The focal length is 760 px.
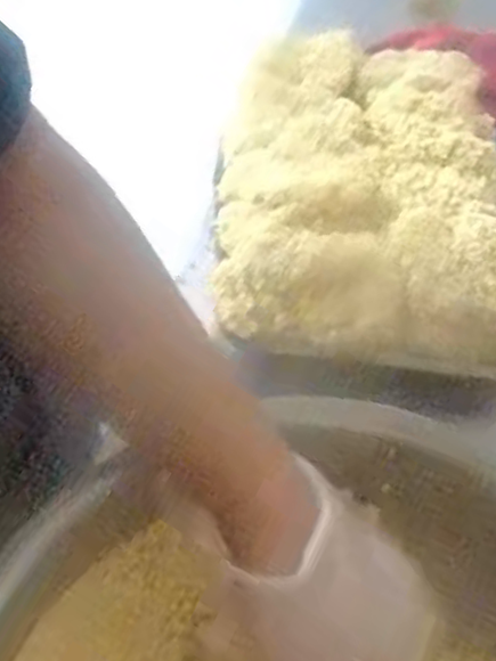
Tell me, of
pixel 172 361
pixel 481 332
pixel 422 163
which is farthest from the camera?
pixel 422 163

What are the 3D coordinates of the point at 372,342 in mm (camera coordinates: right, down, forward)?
(94, 7, 581)

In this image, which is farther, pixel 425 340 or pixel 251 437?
pixel 425 340

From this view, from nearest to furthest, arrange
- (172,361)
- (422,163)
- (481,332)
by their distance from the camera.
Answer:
(172,361)
(481,332)
(422,163)

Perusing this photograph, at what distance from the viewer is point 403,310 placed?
1.909 feet

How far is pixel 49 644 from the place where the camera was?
43.1 cm

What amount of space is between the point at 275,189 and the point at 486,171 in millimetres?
186

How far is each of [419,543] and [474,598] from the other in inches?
1.64

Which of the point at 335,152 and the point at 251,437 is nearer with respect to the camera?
the point at 251,437

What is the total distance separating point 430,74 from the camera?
735 millimetres

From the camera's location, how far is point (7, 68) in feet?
1.134

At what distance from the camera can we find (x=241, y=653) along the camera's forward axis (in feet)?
1.490

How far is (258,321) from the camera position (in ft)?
1.931

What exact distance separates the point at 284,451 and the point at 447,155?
356 millimetres

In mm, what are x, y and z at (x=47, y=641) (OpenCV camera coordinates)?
(-105, 160, 431)

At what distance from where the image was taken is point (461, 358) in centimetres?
58.1

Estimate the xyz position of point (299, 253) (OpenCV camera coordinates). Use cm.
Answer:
(4.0, -6.0, 58.6)

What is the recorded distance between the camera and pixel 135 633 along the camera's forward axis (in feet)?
1.465

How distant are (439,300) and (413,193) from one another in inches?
4.23

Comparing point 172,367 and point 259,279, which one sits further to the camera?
point 259,279

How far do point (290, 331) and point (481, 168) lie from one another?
0.233 metres

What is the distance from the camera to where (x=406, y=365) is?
582 mm

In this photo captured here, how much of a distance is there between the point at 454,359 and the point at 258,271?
6.38 inches
